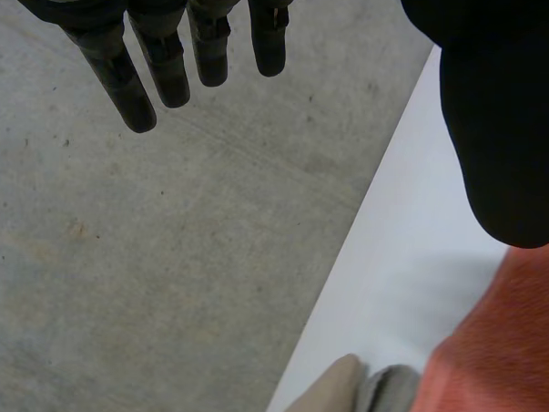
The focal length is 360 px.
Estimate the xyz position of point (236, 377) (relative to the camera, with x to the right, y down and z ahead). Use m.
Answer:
(-0.064, 0.287, 0.593)

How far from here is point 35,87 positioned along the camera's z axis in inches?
22.86

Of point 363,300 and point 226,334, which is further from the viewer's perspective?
point 226,334

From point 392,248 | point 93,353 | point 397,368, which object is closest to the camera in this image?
point 397,368

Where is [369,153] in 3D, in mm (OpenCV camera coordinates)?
(175, -97, 658)

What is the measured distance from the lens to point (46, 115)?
0.580m

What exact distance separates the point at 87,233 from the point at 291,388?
402 mm

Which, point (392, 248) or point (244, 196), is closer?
point (392, 248)

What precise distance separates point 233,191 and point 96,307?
28.7 centimetres

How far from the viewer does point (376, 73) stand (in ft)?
2.204

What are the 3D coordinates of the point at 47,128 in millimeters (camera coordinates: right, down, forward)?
(-367, -126, 579)

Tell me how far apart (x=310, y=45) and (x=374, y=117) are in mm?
177

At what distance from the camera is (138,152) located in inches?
23.52

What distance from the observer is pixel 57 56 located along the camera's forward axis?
0.590m

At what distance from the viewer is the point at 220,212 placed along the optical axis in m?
0.610

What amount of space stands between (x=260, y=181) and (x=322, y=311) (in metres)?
0.240

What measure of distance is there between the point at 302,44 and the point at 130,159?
14.53 inches

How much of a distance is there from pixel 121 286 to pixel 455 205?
0.501 metres

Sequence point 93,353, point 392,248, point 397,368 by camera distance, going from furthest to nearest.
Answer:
point 93,353, point 392,248, point 397,368

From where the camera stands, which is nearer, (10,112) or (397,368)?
(397,368)

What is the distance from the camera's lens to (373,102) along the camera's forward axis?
0.667m

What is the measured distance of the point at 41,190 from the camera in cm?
57.1

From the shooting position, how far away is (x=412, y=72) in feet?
2.241
